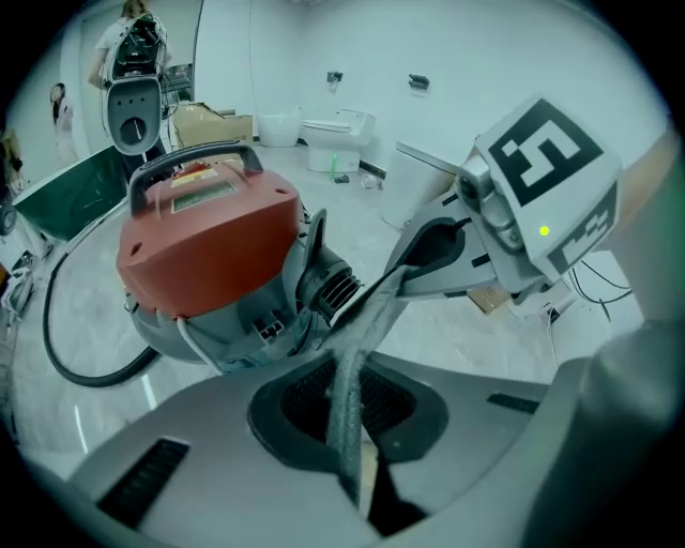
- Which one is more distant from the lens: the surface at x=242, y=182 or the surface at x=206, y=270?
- the surface at x=242, y=182
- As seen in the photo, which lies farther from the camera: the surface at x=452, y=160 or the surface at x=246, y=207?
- the surface at x=452, y=160
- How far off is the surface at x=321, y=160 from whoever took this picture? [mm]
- ~1339 millimeters
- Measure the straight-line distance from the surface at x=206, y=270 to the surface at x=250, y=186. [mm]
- ~87 millimeters
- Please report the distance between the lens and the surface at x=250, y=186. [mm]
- ~130 millimeters
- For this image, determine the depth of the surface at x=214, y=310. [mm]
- ~112 millimeters
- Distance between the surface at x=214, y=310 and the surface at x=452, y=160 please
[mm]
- ~1782 millimeters
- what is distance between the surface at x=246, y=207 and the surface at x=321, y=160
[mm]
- ~1592 millimeters
